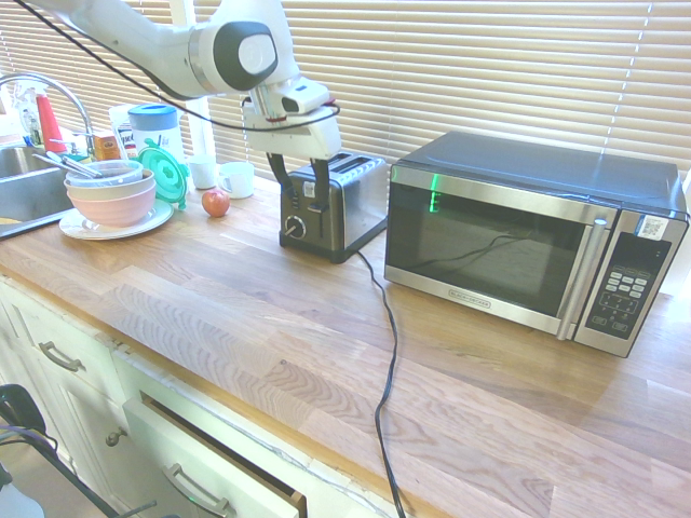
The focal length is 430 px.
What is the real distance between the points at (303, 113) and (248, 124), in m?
0.156
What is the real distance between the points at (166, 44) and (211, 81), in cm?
8.4
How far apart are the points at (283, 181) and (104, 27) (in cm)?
36.4
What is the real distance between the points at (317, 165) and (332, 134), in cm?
6.8
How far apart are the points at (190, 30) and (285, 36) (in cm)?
13.4
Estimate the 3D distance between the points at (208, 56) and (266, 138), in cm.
21.4
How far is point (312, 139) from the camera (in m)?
0.681
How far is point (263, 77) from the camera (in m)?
0.595
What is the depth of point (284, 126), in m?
0.709
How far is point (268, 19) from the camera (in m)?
0.599
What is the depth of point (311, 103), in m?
0.637
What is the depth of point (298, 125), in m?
0.686
